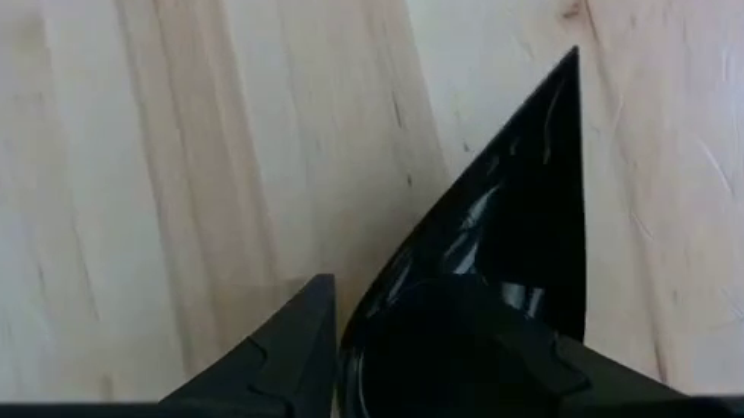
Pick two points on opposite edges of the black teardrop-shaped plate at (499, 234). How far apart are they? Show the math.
Actual size: about 4.5 cm
Edges: (419, 223), (580, 340)
Size in pixels = sqrt((580 - 419)^2 + (340 - 223)^2) = 199 px
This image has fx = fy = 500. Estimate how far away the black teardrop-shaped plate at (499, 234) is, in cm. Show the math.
Depth = focal length * actual size / size in pixels = 500 * 4.5 / 199 = 11.3 cm
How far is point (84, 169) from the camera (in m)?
0.12
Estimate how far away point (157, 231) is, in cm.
11.8
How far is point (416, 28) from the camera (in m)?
0.12
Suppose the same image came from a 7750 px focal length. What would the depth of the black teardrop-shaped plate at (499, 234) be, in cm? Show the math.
Depth = focal length * actual size / size in pixels = 7750 * 4.5 / 199 = 175.3 cm
